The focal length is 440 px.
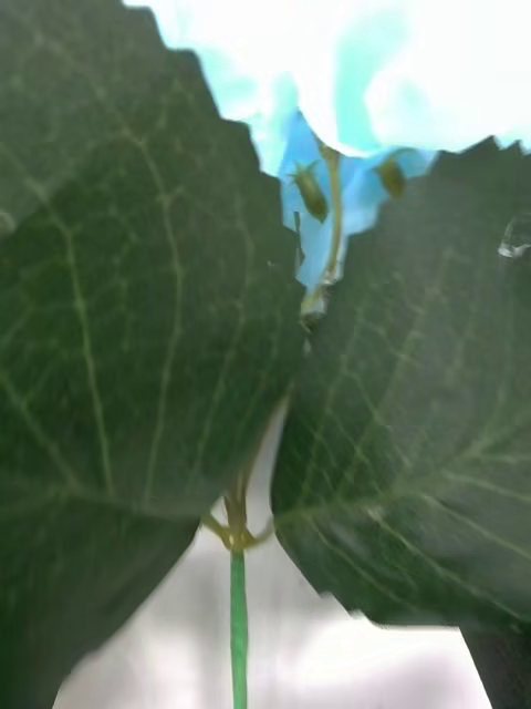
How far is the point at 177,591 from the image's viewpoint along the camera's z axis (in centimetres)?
12.4

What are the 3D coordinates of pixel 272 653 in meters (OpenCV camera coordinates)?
(0.003, 0.081, 0.117)

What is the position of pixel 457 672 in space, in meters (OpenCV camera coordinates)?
(0.049, 0.079, 0.107)

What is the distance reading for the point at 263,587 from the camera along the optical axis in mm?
119

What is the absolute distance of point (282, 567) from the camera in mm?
118

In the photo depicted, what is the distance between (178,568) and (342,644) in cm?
4.9

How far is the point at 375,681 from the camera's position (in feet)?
0.364

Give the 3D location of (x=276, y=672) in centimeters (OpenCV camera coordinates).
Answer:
(0.4, 8.6, 11.6)

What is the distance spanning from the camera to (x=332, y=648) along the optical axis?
0.114 m

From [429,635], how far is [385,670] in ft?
0.049

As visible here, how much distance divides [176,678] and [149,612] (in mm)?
19

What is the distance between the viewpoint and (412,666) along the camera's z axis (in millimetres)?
110

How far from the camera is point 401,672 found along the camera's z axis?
110 millimetres

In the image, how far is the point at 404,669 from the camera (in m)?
0.110

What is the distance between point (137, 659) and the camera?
0.408ft
